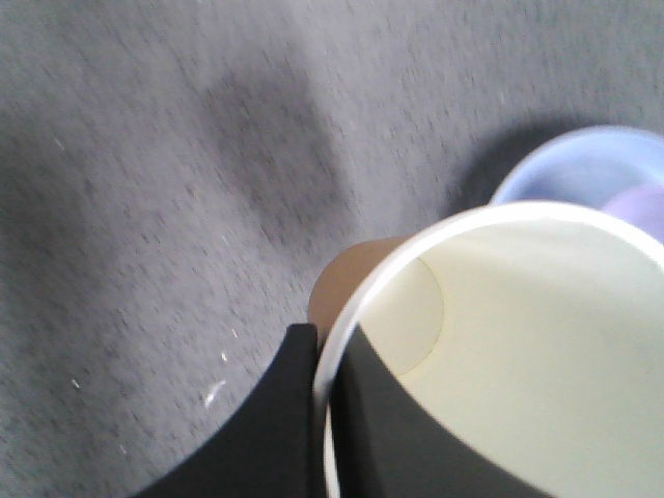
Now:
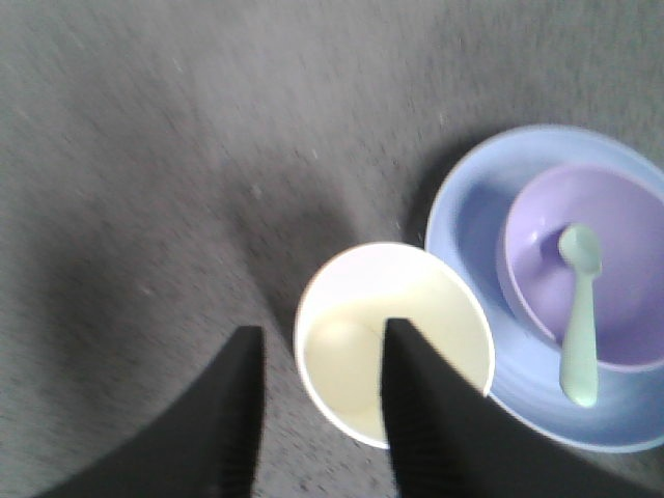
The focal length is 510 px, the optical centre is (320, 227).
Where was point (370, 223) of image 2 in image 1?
[407, 213]
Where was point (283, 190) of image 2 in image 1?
[313, 162]
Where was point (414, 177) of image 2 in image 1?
[462, 167]
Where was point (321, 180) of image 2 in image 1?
[357, 155]
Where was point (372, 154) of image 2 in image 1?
[419, 132]
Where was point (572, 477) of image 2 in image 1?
on the gripper
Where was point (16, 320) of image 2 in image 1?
out of view
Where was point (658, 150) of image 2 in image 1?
out of view
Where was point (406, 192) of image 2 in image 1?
[451, 183]
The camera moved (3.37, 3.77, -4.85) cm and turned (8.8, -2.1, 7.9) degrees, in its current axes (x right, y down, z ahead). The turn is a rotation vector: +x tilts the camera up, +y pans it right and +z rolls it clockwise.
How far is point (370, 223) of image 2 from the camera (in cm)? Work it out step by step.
Same point in image 1: (407, 213)
Lens distortion: small
Without the rotation = (407, 213) rotated by (-8.8, 2.1, -7.9) degrees = (430, 278)
Shift in x = 430 - 370 = 60 px
Pixels from centre = 430 - 320 = 110 px
Depth = (focal length * move right - pixels from centre * move ahead) / shift = (510 * 3.37 - 110 * (-4.85)) / 60 = (1718.7 - (-533.5)) / 60 = 2252.2 / 60 = 37.5 cm
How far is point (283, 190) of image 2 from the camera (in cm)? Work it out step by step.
Same point in image 1: (313, 162)
Lens distortion: small
Without the rotation = (313, 162) rotated by (-8.8, 2.1, -7.9) degrees = (328, 241)
Shift in y = 241 - 190 = 51 px
Pixels from centre = 241 - 227 = 14 px
Depth = (focal length * move down - pixels from centre * move ahead) / shift = (510 * 3.77 - 14 * (-4.85)) / 51 = (1922.7 - (-67.9)) / 51 = 1990.6 / 51 = 39.0 cm
